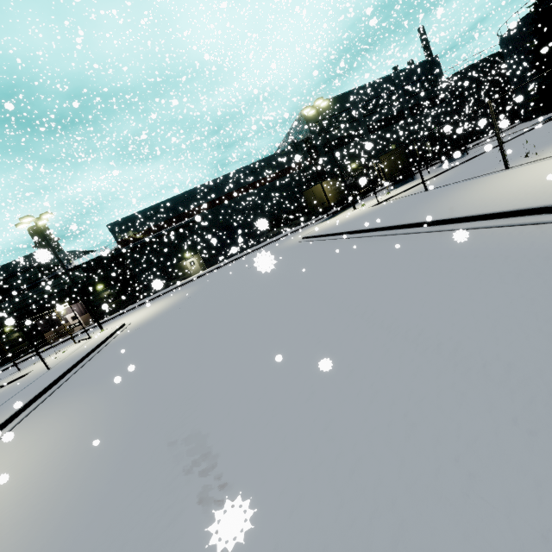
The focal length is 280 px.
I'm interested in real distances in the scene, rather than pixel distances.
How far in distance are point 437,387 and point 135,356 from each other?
1051 cm

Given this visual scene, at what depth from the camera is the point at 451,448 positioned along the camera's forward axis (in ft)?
7.91

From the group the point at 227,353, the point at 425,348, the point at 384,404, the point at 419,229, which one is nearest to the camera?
the point at 384,404

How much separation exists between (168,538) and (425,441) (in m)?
2.72

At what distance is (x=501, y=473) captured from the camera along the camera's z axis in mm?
2080

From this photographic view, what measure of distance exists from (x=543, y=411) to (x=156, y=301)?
101 feet

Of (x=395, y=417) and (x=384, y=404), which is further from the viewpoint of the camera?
(x=384, y=404)

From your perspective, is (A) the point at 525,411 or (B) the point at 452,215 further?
(B) the point at 452,215

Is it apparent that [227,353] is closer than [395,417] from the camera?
No

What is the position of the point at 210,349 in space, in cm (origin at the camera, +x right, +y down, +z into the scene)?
(-178, 202, 755)

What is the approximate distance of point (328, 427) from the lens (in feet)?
10.5

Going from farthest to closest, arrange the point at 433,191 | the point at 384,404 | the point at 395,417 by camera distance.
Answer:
the point at 433,191
the point at 384,404
the point at 395,417

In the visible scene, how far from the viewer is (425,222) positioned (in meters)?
9.46

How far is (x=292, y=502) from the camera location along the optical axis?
256cm

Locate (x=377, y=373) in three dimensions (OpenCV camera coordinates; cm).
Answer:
(137, 131, 373)

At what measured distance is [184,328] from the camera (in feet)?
37.7

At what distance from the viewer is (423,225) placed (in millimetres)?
9641

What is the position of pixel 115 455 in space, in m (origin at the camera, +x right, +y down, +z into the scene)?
(-2.71, 3.03, 4.65)

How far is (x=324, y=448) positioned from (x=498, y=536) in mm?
1515

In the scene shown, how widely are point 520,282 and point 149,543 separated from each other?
5.87 meters

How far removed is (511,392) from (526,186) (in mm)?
8288

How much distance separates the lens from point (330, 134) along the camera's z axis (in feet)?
137

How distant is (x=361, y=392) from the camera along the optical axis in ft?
11.5
